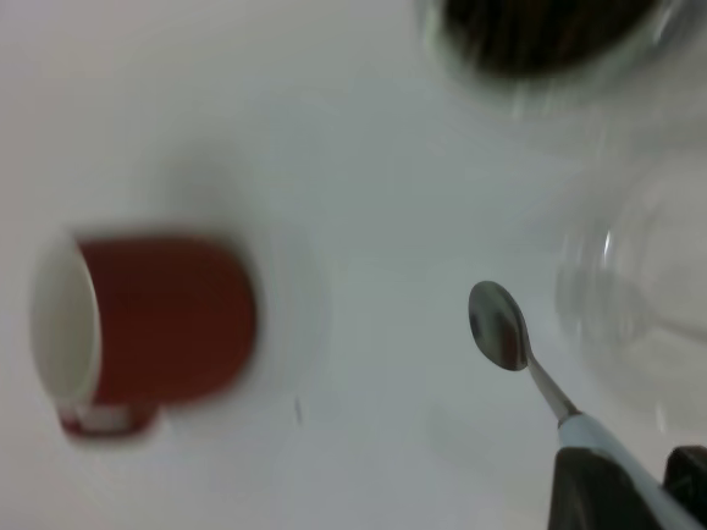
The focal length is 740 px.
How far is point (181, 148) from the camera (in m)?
0.43
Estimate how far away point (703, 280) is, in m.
0.23
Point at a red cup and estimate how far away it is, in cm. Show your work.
Pixel: (143, 320)
Endpoints: (31, 341), (256, 328)
Size in pixels = √((256 − 31)² + (341 − 328)²) = 225 px
Real size ≈ 11.0 cm
Depth = focal length × real size / size in pixels = 740 × 11.0 / 225 = 36.2 cm
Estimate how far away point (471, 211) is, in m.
0.29
